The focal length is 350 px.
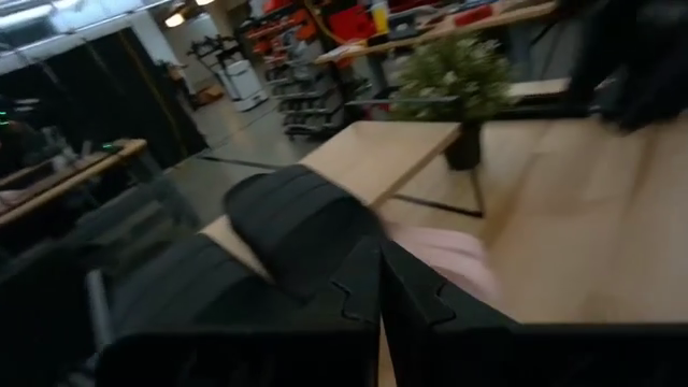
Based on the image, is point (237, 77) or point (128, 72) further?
point (237, 77)

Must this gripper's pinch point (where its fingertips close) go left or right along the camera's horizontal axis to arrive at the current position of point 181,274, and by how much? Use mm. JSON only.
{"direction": "left", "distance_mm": 132}

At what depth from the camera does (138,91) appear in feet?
12.629

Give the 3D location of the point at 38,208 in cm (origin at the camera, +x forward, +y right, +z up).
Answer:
(203.1, -181.7, -6.4)

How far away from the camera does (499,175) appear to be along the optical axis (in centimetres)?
56.2

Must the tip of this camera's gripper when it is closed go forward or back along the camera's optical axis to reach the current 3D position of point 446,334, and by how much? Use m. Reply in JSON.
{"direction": "back", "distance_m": 0.055}

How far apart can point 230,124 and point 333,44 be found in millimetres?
2537

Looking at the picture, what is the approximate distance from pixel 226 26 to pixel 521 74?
4.045 metres

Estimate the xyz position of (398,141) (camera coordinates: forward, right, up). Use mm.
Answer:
(444, 66, 71)

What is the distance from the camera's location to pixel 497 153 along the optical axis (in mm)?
620

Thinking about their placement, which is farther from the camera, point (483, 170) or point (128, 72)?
point (128, 72)

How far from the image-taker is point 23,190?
7.125 feet

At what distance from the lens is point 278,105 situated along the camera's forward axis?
378.9 cm

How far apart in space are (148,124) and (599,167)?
439.2cm

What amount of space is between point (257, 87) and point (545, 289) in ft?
17.137

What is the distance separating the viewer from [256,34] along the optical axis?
3469 millimetres

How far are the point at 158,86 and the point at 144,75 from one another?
0.571ft

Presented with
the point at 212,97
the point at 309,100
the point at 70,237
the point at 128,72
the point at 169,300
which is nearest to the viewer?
the point at 169,300

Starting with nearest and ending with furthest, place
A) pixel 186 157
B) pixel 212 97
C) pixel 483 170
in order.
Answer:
pixel 483 170 < pixel 186 157 < pixel 212 97

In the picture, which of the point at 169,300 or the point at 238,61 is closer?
the point at 169,300

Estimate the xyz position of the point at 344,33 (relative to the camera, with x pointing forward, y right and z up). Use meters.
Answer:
(2.946, -0.016, 1.386)

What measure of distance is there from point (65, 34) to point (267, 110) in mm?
2423

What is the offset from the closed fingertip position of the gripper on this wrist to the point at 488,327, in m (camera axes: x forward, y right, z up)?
(-0.053, 0.013, -0.002)

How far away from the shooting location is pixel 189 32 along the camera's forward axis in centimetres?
448.1

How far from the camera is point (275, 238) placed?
25.8 cm

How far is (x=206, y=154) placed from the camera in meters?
4.570

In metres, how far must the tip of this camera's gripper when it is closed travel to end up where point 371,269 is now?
0.029
